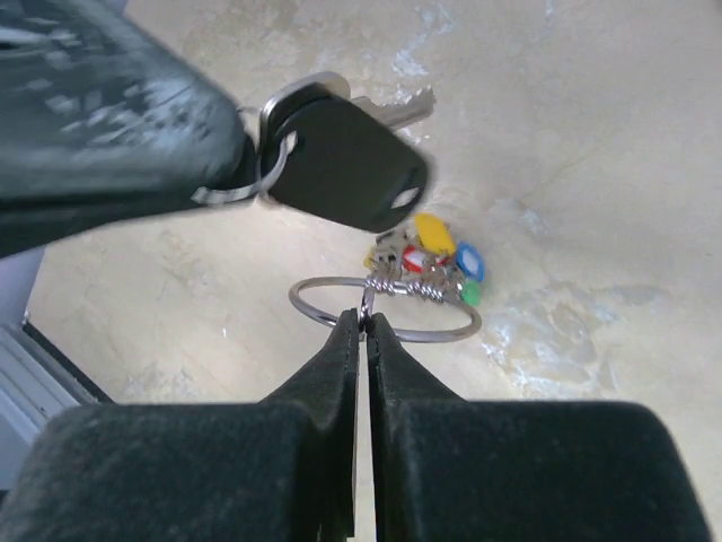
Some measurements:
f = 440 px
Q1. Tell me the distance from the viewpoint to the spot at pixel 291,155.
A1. 7.5 cm.

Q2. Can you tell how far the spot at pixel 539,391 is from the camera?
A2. 30.0 cm.

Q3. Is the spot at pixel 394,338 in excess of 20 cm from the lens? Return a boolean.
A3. False

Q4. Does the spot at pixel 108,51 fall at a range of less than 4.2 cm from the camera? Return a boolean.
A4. False

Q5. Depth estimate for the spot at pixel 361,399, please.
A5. 9.0 cm.

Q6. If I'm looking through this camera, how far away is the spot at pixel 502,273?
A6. 31.2 cm.

